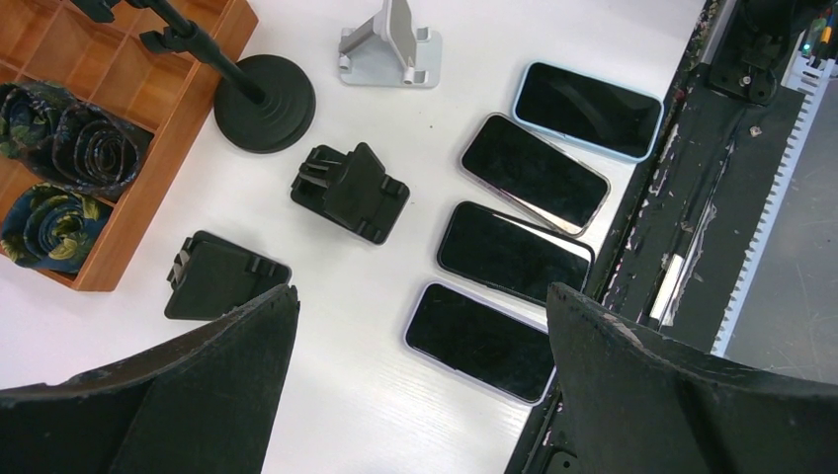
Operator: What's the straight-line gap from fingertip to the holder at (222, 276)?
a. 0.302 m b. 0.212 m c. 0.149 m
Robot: a
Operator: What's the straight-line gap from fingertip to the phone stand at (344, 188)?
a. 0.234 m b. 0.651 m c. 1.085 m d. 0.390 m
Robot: a
